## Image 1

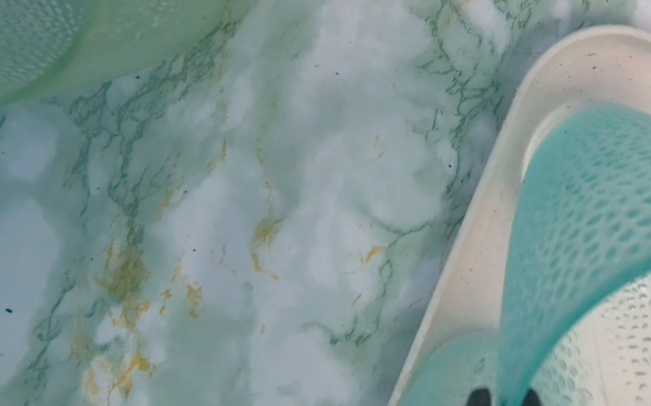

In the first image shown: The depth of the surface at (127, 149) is 23.9 centimetres.
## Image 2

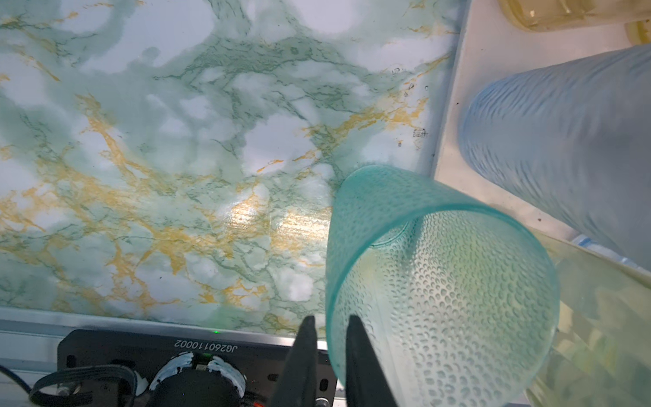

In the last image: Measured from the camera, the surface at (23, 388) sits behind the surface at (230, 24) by 4.5 centimetres.
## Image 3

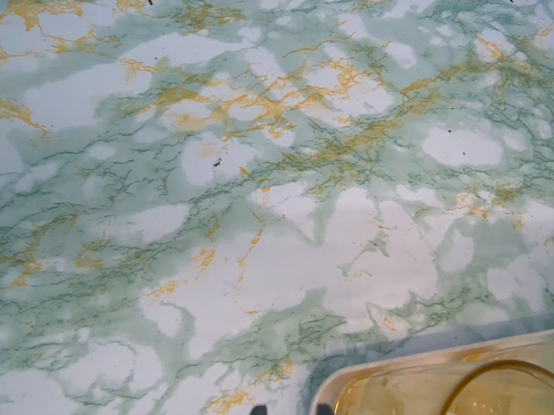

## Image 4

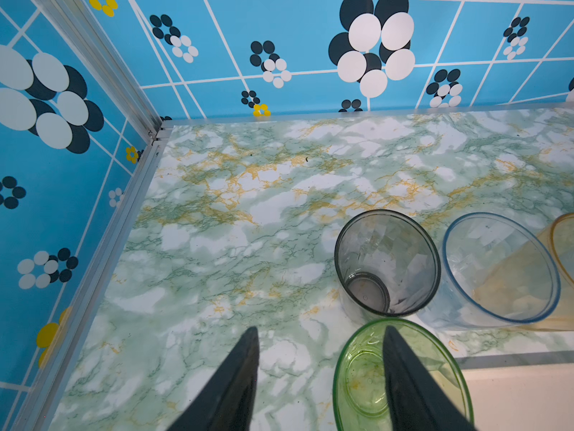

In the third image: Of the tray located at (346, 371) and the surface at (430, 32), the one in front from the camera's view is the tray located at (346, 371).
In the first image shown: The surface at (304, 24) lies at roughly 20.3 centimetres from the camera.
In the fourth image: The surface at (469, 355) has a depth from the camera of 26.5 centimetres.
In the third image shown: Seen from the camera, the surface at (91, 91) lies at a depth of 30.9 centimetres.
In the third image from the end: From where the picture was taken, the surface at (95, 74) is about 17.3 centimetres away.
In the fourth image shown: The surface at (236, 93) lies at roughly 50.0 centimetres from the camera.
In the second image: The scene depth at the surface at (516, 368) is 11.3 centimetres.
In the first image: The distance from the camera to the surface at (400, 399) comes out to 21.8 centimetres.
